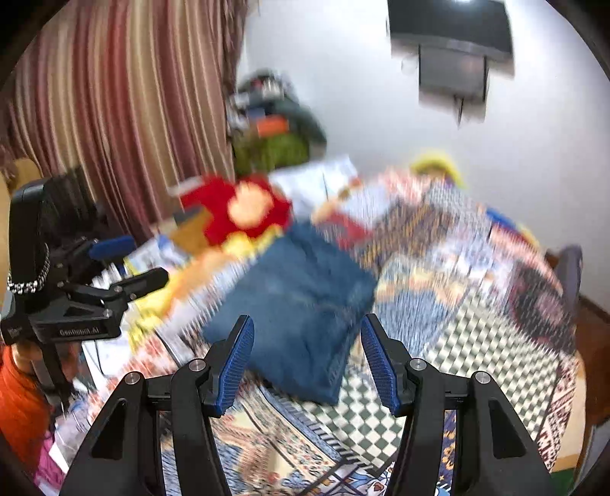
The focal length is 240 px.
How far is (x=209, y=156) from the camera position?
1.57 meters

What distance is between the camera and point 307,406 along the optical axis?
260 mm

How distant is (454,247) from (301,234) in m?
0.35

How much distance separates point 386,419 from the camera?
23.2cm

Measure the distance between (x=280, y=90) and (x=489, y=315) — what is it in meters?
1.80

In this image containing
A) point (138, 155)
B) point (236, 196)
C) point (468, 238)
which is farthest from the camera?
point (138, 155)

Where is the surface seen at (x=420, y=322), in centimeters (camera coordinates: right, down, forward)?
(18.1, 10.5, 33.4)

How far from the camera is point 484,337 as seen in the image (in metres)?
0.29

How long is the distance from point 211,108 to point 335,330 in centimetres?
183.0

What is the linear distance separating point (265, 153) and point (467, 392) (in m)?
1.64

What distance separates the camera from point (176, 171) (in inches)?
55.53

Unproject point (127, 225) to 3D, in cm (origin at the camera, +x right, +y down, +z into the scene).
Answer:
(-133.7, -23.4, 136.2)

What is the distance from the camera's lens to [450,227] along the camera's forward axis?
0.55 m

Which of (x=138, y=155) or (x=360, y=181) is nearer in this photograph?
(x=360, y=181)

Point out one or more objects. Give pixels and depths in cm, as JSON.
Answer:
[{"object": "patchwork bedspread", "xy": [450, 305], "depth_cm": 33.5}]

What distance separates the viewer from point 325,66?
1276mm

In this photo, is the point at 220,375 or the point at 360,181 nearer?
the point at 220,375

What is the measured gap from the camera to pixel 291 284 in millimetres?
376
